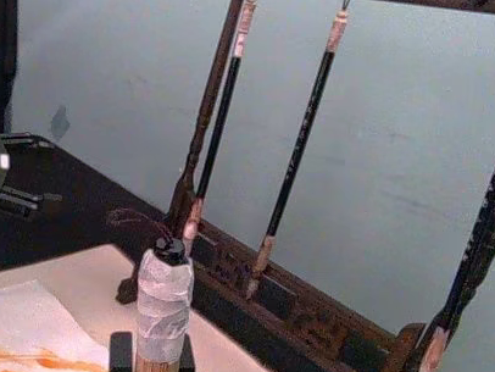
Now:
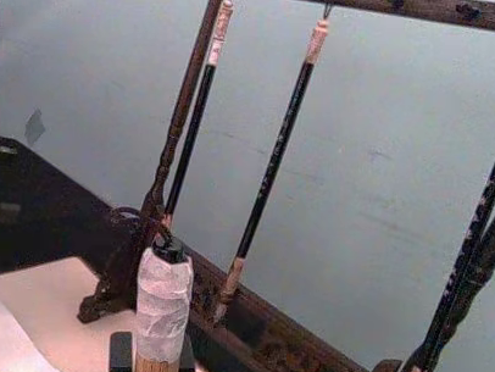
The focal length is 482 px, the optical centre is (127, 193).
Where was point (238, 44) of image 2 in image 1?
[261, 37]
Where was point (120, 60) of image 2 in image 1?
[142, 55]
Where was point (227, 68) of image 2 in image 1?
[252, 60]
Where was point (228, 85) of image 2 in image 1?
[253, 76]
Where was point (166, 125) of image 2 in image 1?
[192, 115]
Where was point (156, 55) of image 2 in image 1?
[178, 49]
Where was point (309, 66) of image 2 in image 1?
[330, 55]
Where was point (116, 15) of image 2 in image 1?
[137, 12]
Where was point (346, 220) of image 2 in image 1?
[368, 199]
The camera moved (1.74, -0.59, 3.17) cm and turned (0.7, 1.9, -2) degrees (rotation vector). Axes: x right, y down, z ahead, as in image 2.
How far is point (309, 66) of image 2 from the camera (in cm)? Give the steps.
Match in image 1: (330, 55)
Lens distortion: small
With the camera's turn undone = (330, 55) rotated by (-0.7, -1.9, 2) degrees = (315, 70)
Disparity in x = 315 - 309 = 6 px, too small to triangulate
Depth ~ 32.7 cm
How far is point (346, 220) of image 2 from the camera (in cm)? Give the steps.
Match in image 1: (368, 199)
Lens distortion: small
With the camera's turn undone = (368, 199) rotated by (-0.7, -1.9, 2) degrees = (348, 213)
Disparity in y = 213 - 220 = -7 px, too small to triangulate
Depth ~ 48.7 cm
